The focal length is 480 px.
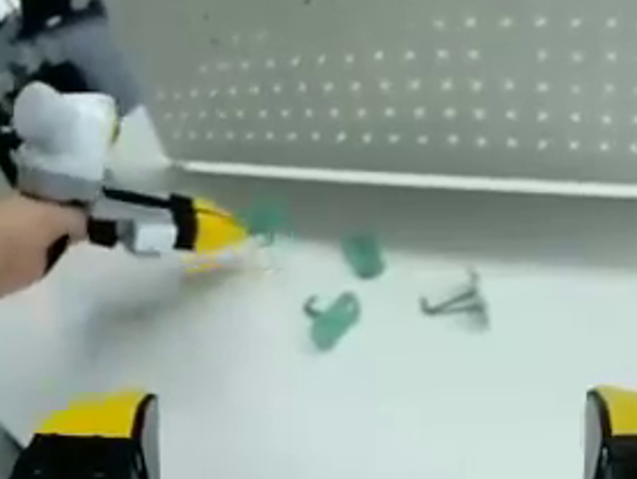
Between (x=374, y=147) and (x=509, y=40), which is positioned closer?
(x=509, y=40)

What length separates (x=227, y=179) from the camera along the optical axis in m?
0.522

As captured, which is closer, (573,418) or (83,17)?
(573,418)

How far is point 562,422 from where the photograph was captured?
0.790 ft

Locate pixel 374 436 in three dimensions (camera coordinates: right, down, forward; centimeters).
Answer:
(3.1, 11.8, 27.2)

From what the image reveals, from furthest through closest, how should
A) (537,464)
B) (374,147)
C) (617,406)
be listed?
(374,147) > (537,464) > (617,406)

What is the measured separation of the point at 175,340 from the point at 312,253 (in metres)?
0.134

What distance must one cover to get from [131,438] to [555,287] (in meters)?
0.300

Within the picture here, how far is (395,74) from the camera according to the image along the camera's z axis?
1.195 feet

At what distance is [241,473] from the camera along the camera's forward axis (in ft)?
0.895

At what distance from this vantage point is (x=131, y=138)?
67.6 centimetres

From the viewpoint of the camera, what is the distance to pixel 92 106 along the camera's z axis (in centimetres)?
29.6

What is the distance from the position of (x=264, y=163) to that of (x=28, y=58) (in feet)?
9.189

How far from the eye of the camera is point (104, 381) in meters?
0.351

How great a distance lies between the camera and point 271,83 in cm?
42.2

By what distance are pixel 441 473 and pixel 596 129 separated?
0.271 meters

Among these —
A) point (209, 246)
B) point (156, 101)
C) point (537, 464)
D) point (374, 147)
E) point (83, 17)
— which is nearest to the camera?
point (537, 464)

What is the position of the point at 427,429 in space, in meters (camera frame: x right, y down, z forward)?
(0.061, 0.114, 0.266)

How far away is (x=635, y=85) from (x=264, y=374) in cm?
33.5

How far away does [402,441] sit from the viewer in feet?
0.868

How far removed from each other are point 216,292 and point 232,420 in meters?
0.123

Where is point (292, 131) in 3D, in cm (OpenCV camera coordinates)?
(-2.6, -10.2, 45.3)
